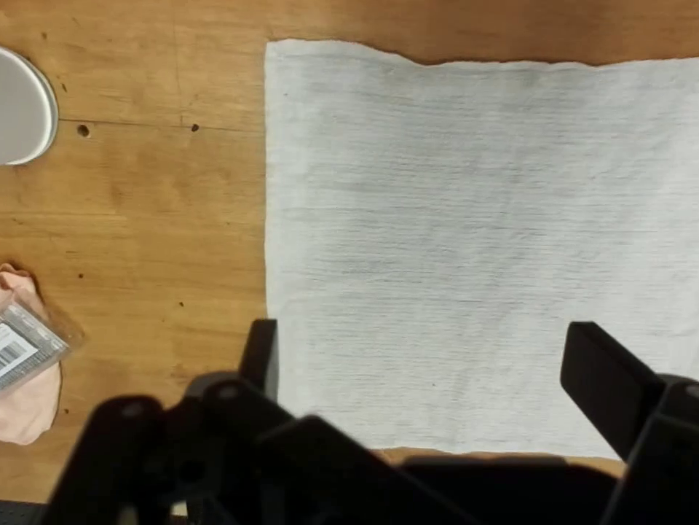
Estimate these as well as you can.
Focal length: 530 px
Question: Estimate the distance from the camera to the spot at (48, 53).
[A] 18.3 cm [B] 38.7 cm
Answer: B

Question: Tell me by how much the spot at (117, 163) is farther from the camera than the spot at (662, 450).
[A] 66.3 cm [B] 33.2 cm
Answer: B

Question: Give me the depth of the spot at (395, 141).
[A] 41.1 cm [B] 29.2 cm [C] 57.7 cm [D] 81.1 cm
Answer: A

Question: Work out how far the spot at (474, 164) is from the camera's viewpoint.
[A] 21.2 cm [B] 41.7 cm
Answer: B

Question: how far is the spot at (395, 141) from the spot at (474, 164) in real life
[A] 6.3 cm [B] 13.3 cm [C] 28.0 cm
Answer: A

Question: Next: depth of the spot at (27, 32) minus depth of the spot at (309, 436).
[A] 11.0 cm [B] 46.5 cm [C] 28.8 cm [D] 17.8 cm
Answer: C

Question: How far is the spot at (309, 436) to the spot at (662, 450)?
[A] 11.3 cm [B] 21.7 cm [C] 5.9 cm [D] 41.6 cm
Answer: C

